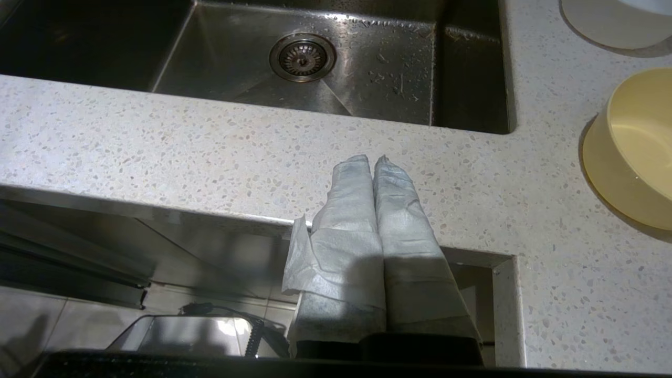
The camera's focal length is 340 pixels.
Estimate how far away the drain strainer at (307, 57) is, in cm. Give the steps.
Actual span ~ 12.2 cm
Opposite edges: (269, 57), (334, 57)
Apparent span = 334 - 269 = 65 px
Depth = focal length * actual span / apparent span = 340 * 12.2 / 65 = 63.8 cm
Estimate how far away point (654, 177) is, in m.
0.268
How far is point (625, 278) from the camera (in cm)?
22.8
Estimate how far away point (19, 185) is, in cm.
25.4
